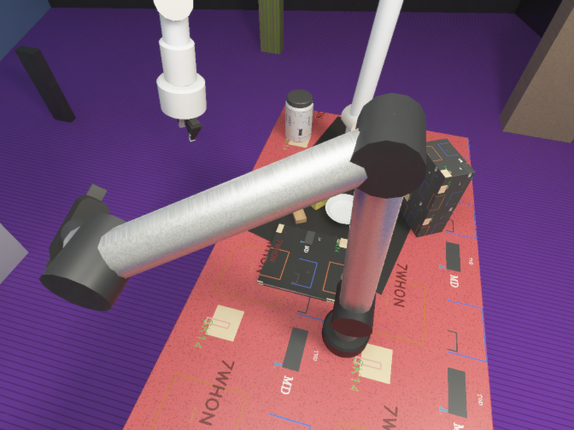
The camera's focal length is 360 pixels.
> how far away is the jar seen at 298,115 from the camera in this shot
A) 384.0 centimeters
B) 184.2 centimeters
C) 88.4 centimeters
C
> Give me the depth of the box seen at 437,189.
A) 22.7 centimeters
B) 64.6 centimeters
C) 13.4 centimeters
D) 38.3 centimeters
B
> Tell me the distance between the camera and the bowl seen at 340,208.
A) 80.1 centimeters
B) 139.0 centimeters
A
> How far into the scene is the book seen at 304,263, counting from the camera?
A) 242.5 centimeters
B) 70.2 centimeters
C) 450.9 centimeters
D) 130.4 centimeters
B
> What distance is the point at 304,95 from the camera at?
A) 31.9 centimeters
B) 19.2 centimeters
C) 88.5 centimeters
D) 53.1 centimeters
C
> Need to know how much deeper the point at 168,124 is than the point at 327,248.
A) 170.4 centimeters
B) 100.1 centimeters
A
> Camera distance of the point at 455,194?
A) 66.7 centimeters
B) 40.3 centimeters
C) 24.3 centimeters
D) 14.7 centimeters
A
